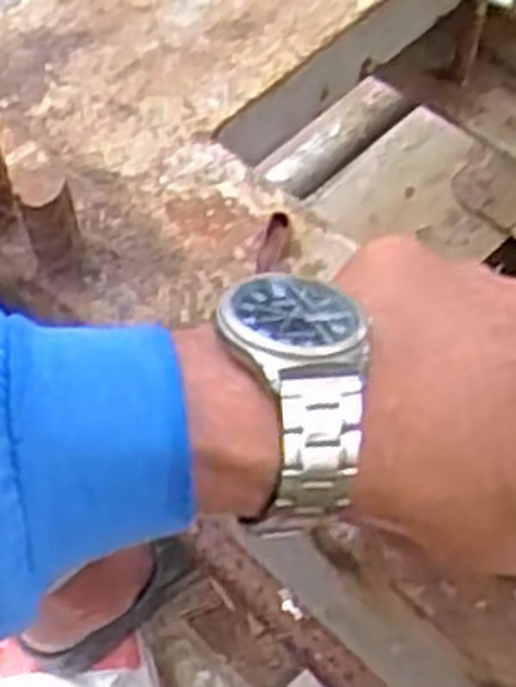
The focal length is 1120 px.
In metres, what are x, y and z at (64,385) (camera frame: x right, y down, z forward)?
(-0.044, 0.010, 0.254)

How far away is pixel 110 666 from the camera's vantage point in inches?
36.03

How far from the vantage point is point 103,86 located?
0.522 m

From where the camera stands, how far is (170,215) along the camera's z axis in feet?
1.546

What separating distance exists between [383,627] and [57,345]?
209 mm

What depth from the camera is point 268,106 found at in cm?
52.7

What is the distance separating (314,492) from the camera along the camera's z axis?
262mm

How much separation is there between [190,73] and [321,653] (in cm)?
27.3

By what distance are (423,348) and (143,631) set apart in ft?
2.418

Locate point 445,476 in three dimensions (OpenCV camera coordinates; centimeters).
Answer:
(4.4, 3.2, 27.3)

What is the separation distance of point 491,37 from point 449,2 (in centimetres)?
5.5

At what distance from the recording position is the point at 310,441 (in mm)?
259

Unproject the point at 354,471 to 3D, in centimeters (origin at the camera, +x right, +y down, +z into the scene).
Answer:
(2.2, 3.0, 26.3)

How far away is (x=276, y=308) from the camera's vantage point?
275 mm

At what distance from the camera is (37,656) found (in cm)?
89.9

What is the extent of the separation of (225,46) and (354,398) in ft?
1.025

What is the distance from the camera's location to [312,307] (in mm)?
276
